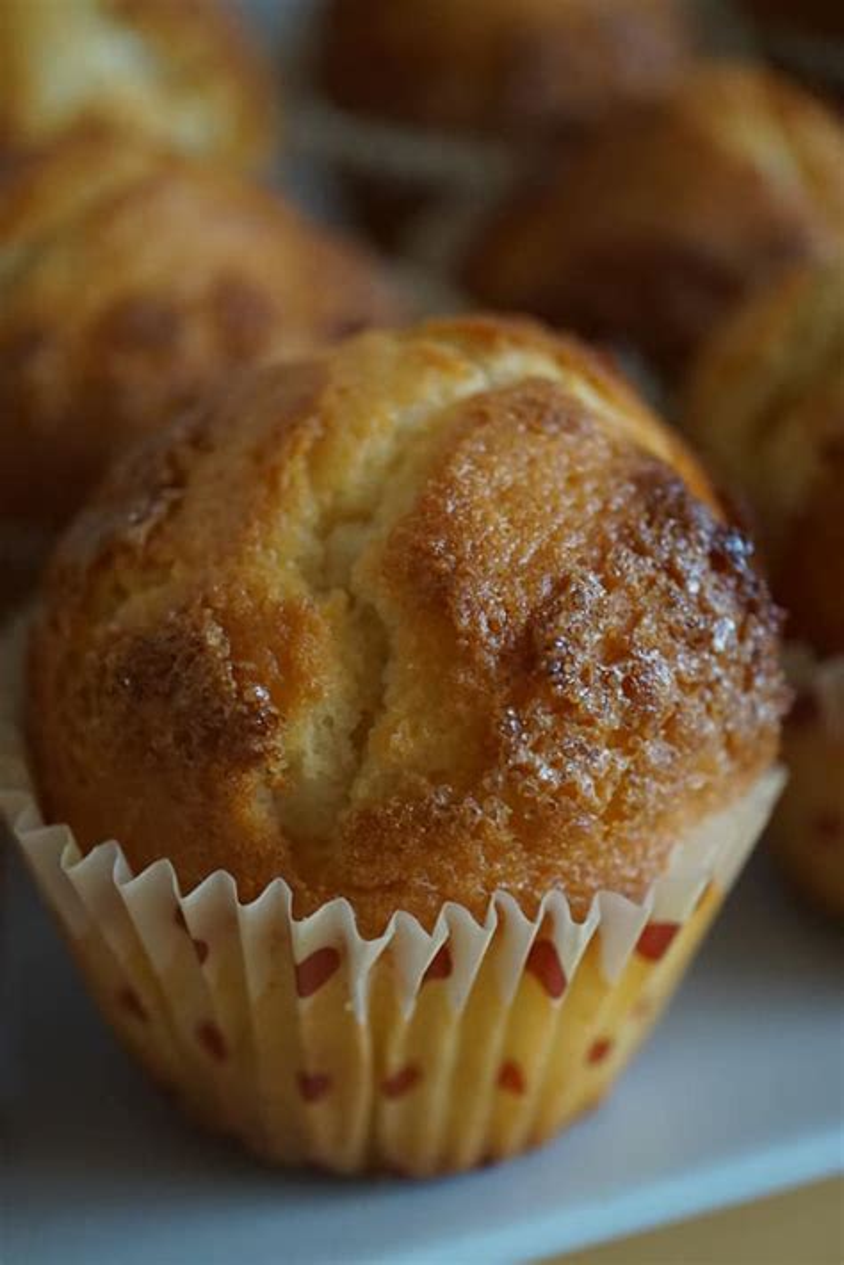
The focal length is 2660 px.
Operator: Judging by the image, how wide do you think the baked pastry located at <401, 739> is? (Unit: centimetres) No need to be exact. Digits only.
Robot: 6
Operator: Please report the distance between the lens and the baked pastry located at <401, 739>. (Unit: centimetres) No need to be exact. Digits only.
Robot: 22
